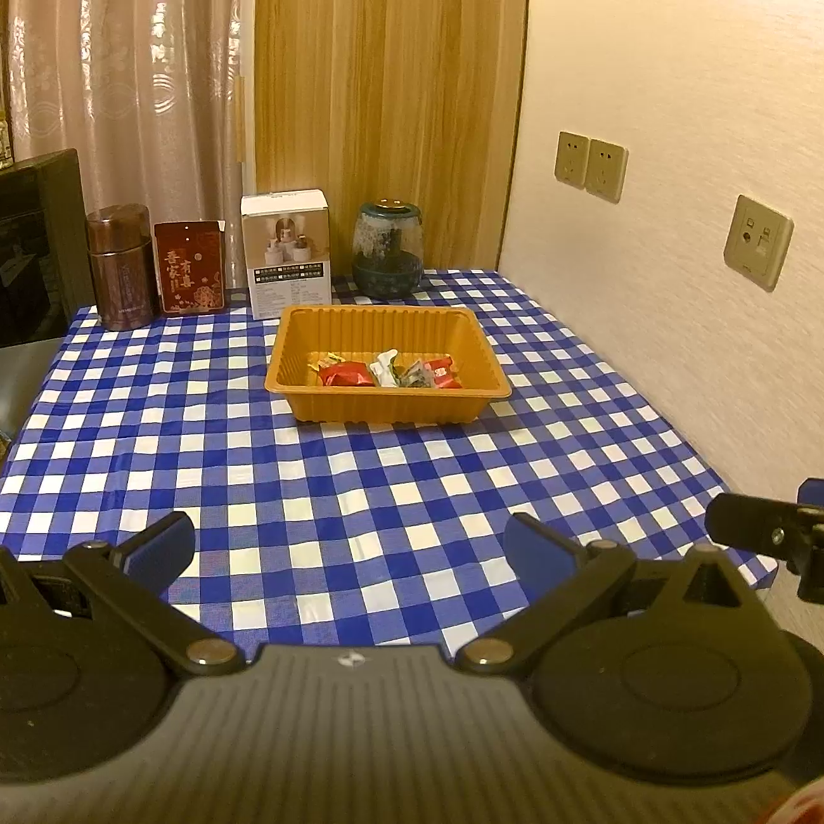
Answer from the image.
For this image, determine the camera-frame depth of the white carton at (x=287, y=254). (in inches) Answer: 28 in
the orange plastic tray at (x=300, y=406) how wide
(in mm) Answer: 277 mm
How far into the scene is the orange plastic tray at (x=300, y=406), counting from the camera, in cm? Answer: 54 cm
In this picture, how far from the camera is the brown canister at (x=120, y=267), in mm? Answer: 667 mm
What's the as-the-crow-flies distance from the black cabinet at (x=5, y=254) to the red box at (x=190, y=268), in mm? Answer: 454 mm
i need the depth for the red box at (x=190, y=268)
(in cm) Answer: 72 cm
